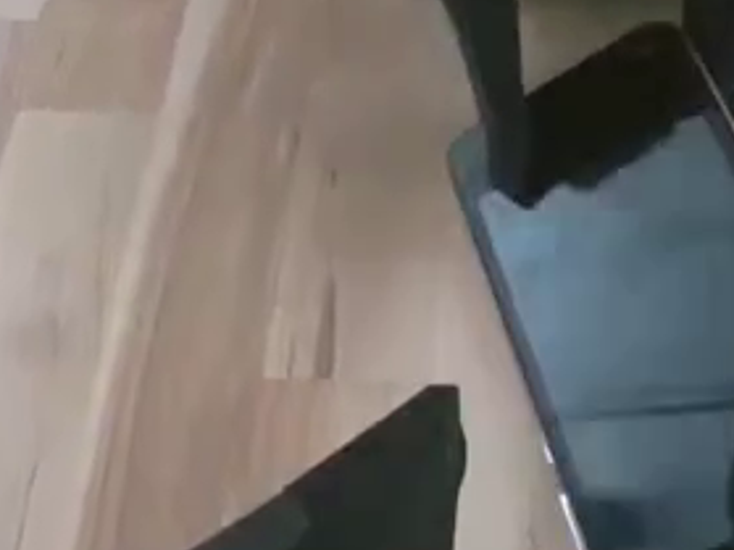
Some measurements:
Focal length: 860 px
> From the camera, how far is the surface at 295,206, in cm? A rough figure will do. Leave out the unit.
25
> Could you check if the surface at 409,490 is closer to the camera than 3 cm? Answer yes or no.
No
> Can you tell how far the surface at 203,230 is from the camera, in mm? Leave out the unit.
249
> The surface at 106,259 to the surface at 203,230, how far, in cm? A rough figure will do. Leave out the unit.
3
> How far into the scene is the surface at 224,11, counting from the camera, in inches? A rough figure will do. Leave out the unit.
11
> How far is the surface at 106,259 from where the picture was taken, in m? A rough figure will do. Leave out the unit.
0.25
